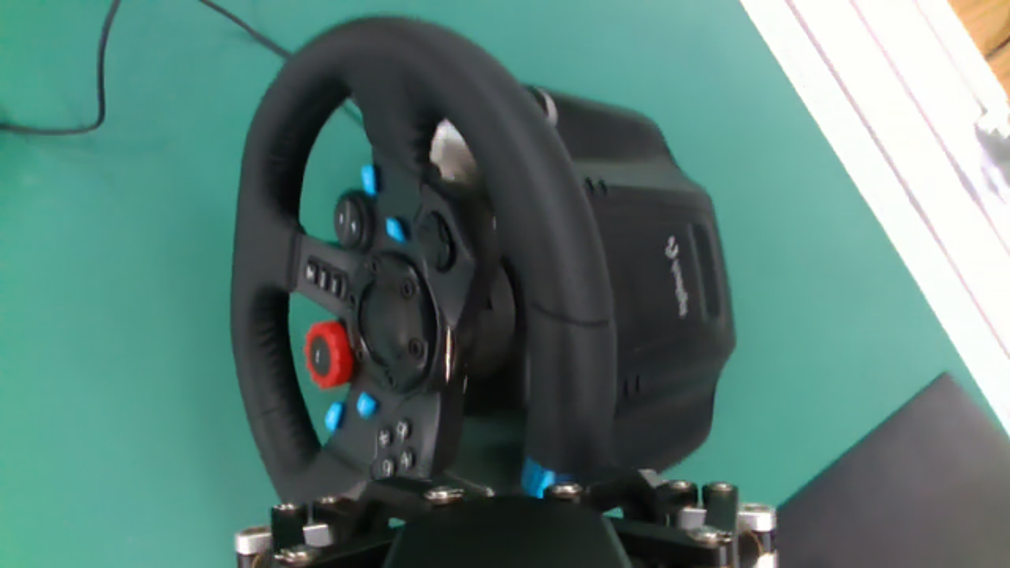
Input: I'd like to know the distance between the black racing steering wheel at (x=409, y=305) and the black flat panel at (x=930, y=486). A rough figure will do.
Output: roughly 418 mm
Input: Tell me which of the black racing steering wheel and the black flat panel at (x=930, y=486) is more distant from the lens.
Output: the black flat panel
